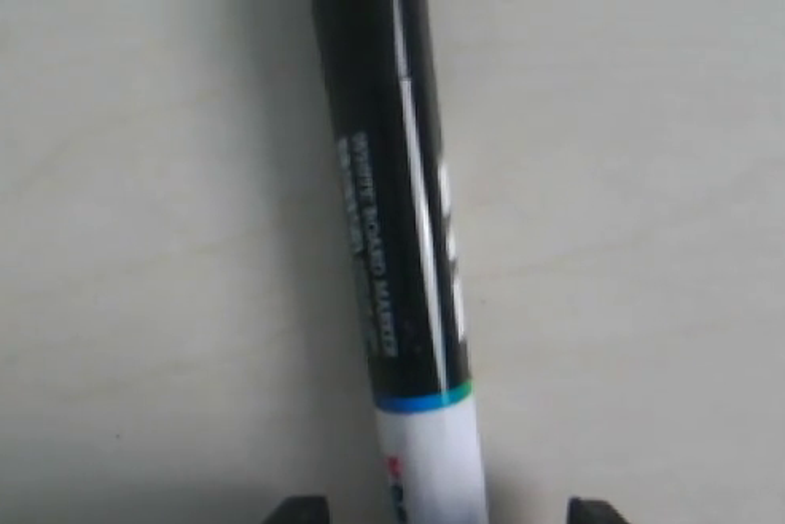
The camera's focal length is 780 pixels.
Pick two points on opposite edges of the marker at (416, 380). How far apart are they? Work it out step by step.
True span: about 1.4 cm
Opposite edges: (374, 386), (468, 374)
Span in pixels = sqrt((468 - 374)^2 + (386 - 374)^2) = 95 px
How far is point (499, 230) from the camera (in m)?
0.119
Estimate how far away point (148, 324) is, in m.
0.122
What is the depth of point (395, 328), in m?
0.109
